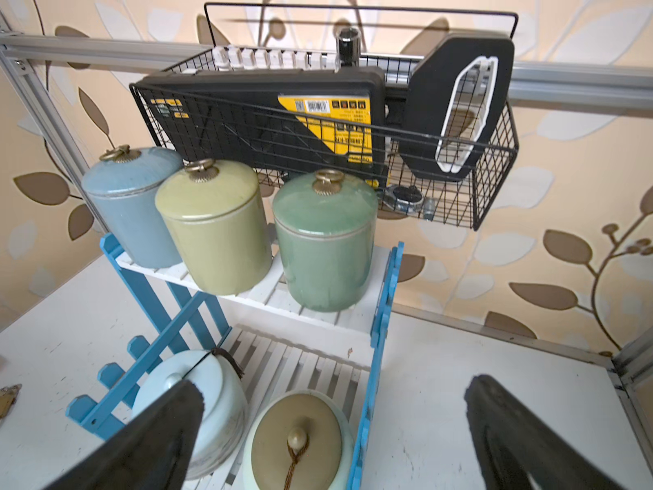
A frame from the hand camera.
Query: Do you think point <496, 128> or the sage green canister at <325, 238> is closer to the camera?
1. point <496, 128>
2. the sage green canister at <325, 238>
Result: 2.
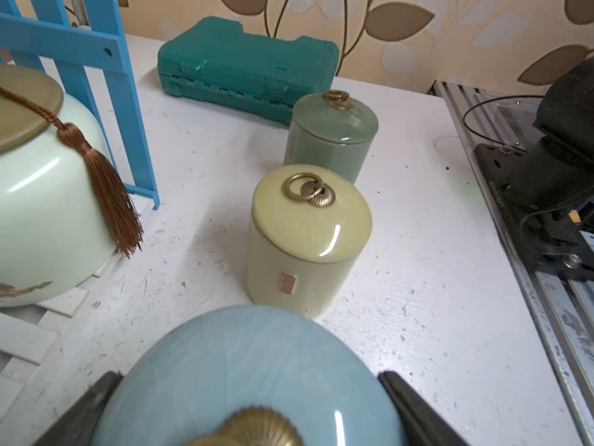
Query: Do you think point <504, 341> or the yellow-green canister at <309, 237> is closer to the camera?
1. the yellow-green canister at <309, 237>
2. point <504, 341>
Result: 1.
